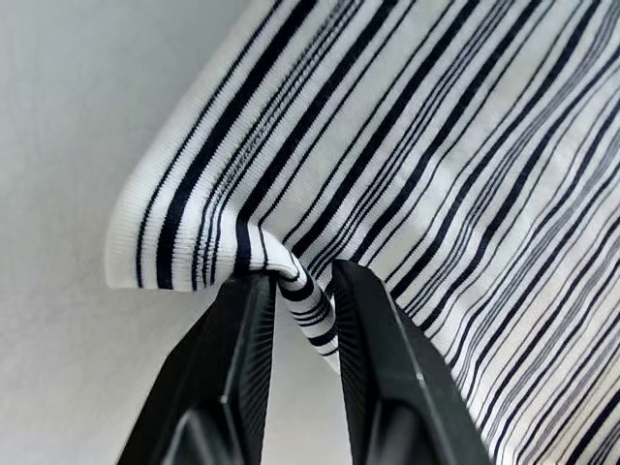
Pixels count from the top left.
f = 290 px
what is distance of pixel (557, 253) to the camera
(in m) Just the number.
0.121
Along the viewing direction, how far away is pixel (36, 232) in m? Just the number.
0.083
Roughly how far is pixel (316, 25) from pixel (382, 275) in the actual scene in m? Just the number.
0.079
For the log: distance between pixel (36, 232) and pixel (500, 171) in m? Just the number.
0.149
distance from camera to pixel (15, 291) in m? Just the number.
0.088
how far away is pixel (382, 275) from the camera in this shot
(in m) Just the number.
0.108
